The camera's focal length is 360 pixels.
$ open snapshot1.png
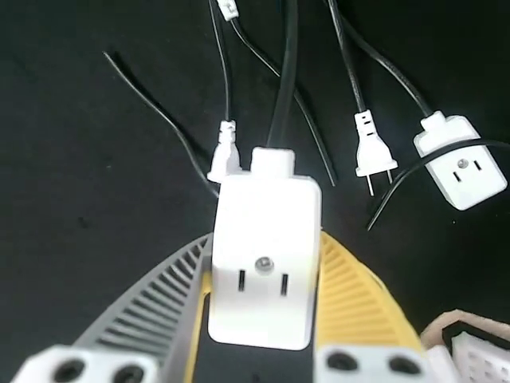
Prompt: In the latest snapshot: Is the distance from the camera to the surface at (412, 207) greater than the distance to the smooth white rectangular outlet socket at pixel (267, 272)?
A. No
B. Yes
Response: B. Yes

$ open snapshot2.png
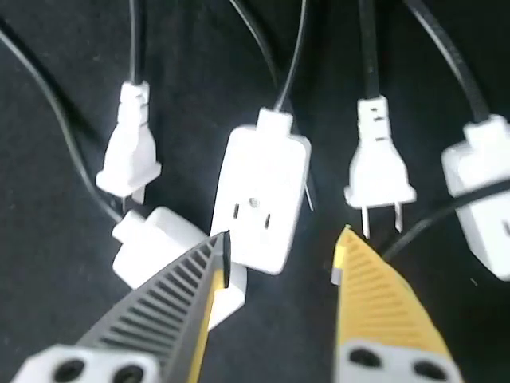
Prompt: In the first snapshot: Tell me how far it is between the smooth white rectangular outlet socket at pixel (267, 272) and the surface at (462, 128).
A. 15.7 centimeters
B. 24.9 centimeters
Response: A. 15.7 centimeters

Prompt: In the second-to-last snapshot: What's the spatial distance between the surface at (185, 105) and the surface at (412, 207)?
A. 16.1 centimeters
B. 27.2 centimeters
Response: A. 16.1 centimeters

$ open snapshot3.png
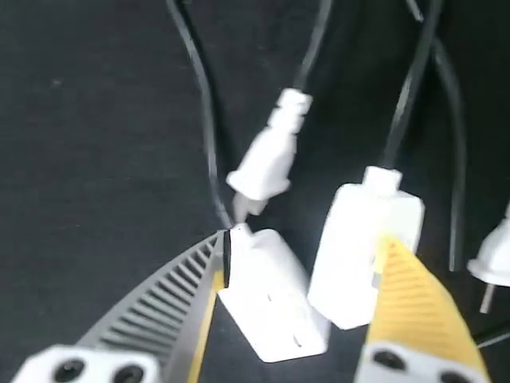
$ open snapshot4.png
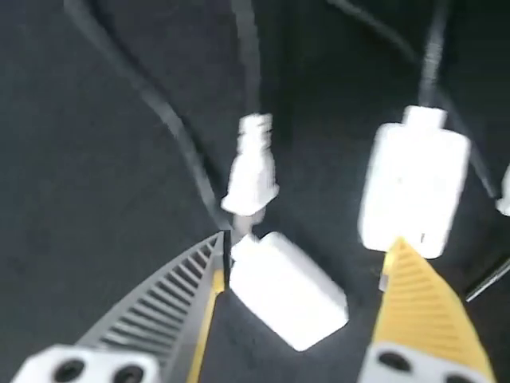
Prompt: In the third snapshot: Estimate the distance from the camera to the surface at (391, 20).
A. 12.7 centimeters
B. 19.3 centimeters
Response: A. 12.7 centimeters

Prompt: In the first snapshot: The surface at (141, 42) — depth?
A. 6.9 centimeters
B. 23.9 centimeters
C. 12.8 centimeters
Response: B. 23.9 centimeters

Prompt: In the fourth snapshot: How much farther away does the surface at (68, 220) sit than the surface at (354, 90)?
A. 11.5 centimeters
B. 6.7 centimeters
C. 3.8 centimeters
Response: C. 3.8 centimeters

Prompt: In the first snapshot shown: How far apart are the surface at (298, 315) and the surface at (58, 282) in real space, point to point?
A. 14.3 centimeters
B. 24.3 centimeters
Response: B. 24.3 centimeters

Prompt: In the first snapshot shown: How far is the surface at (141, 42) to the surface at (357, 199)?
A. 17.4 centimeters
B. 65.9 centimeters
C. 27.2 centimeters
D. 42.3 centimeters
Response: A. 17.4 centimeters

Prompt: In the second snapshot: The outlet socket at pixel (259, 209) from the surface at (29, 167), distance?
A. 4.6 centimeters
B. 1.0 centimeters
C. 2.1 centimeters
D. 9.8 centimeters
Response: D. 9.8 centimeters

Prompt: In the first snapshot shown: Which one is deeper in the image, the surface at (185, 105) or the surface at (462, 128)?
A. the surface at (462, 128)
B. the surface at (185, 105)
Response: B. the surface at (185, 105)

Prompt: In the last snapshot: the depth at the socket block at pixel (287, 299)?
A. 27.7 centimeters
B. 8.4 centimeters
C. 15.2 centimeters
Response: C. 15.2 centimeters

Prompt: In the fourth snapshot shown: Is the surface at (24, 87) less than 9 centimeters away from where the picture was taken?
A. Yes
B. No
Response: B. No

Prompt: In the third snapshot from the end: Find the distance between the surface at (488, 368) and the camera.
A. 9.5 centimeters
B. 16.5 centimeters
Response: B. 16.5 centimeters

